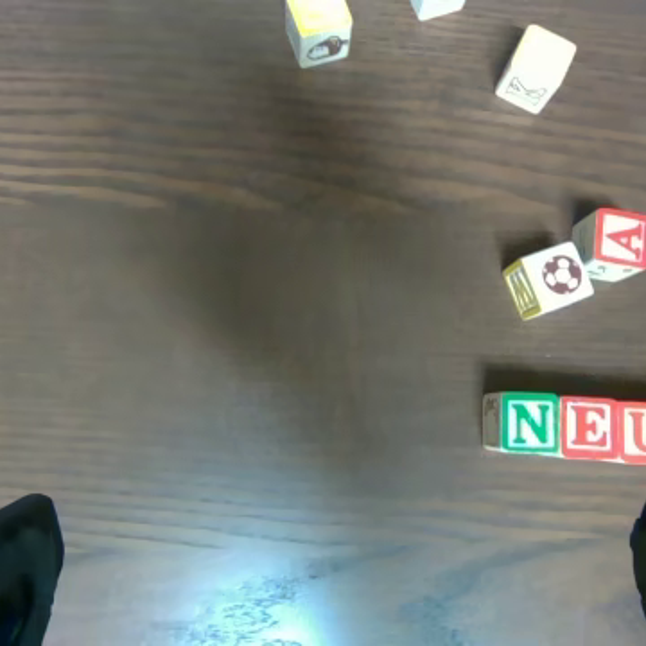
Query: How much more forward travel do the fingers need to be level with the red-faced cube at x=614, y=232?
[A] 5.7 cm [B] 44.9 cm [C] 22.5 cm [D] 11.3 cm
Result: C
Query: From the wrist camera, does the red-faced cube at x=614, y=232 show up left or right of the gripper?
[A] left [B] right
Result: B
